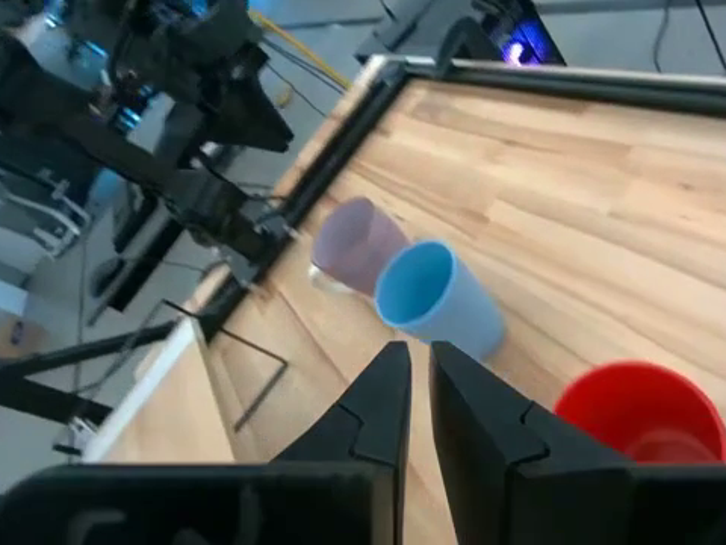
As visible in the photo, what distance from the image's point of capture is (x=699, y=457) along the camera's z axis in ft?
0.93

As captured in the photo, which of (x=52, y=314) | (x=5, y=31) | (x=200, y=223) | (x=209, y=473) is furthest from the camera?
(x=52, y=314)

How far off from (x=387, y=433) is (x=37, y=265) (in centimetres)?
600.1

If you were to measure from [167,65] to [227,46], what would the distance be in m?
0.06

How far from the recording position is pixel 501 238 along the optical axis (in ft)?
1.59

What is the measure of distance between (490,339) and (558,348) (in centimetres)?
5.5

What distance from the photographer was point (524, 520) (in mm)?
59

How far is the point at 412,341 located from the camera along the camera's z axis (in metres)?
0.50

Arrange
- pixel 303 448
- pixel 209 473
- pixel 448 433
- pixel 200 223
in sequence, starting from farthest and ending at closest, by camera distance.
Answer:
pixel 200 223 → pixel 448 433 → pixel 303 448 → pixel 209 473

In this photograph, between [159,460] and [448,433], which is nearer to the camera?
[448,433]

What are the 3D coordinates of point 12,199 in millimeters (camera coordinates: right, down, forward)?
(-2807, -589, 4000)

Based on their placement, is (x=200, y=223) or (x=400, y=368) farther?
(x=200, y=223)

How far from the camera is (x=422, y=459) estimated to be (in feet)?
1.38

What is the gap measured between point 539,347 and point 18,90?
640 mm

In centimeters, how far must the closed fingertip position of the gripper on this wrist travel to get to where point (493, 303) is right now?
32.6

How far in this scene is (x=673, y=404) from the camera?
0.27 m

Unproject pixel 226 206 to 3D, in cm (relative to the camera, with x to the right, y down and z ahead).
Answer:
(-20.2, -9.8, 73.6)

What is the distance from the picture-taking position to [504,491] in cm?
6.5

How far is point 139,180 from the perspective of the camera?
26.61 inches

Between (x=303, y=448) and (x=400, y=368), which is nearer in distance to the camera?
(x=303, y=448)

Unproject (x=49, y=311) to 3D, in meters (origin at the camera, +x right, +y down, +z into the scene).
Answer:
(-2.580, 0.319, 4.091)

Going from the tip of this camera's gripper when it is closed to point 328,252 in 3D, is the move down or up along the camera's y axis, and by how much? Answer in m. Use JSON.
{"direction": "up", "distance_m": 0.040}

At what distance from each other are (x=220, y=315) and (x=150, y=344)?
110 mm

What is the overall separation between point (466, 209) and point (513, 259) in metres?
0.10

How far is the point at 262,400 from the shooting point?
62.4 cm

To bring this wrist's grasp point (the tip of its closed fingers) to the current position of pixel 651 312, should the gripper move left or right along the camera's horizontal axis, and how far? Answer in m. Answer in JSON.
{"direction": "right", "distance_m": 0.197}

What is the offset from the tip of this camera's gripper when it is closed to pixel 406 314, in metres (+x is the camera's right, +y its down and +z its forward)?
(0.023, 0.016, 0.312)
